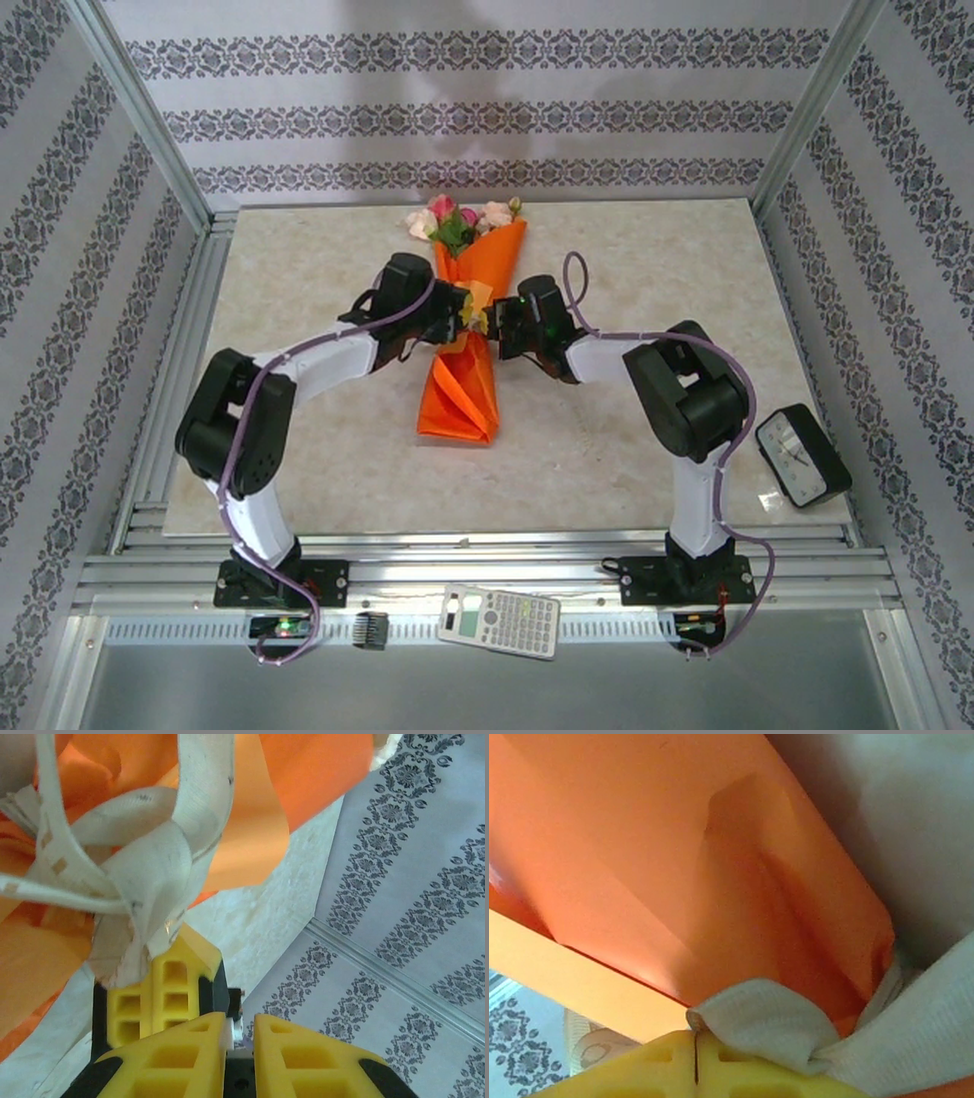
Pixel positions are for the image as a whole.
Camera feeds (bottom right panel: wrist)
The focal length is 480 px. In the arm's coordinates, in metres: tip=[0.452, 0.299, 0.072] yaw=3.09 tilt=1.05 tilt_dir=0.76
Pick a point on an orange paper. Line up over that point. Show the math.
Orange paper: at (604, 798)
Where the gripper would land: (889, 880)
Error right in the picture ≈ -0.039 m
Error up in the picture ≈ 0.033 m
Picture right, in the arm's axes = (cos(yaw), sin(yaw)) = (cos(3.09), sin(3.09)) = (-0.999, 0.052)
Picture up, in the arm's axes = (-sin(yaw), cos(yaw)) = (-0.052, -0.999)
Move = error right · picture right + error up · picture up = -0.039 · (-0.999, 0.052) + 0.033 · (-0.052, -0.999) = (0.037, -0.035) m
Target = tip + move = (0.452, 0.299) + (0.037, -0.035) = (0.489, 0.264) m
Distance to move = √(0.037² + (-0.035)²) = 0.051 m
Already lined up (within 0.02 m)? 0.051 ≥ 0.02, so no
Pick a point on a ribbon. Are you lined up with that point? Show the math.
Ribbon: at (770, 1023)
Where the gripper would land: (889, 880)
Error right in the picture ≈ 0.005 m, after correcting for the viewing angle (in raw pixels, the point is left of the landing spot)
Error up in the picture ≈ 0.022 m, after correcting for the viewing angle (in raw pixels, the point is below the landing spot)
Picture right, in the arm's axes = (cos(yaw), sin(yaw)) = (cos(3.09), sin(3.09)) = (-0.999, 0.052)
Picture up, in the arm's axes = (-sin(yaw), cos(yaw)) = (-0.052, -0.999)
Move = error right · picture right + error up · picture up = 0.005 · (-0.999, 0.052) + 0.022 · (-0.052, -0.999) = (-0.006, -0.022) m
Target = tip + move = (0.452, 0.299) + (-0.006, -0.022) = (0.446, 0.277) m
Distance to move = √((-0.006)² + (-0.022)²) = 0.023 m
Lined up (within 0.02 m)? 0.023 ≥ 0.02, so no
